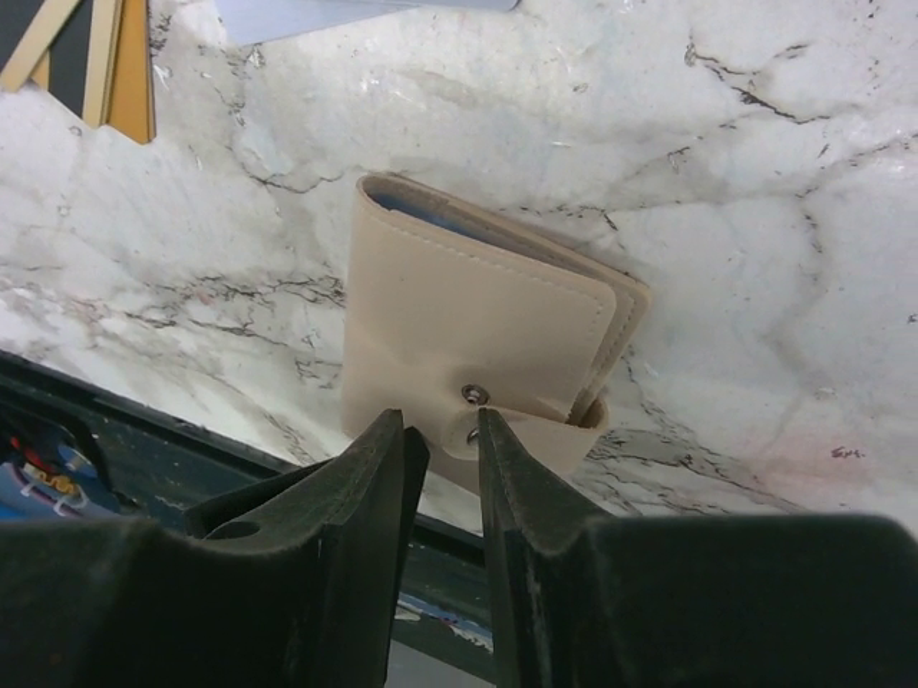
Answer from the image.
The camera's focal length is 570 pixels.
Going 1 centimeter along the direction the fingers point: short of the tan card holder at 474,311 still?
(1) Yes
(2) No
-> 1
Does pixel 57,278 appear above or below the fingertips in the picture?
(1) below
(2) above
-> 2
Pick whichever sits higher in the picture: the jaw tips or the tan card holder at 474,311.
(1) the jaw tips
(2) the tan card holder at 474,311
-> 2
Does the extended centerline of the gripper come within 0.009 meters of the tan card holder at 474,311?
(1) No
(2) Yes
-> 1
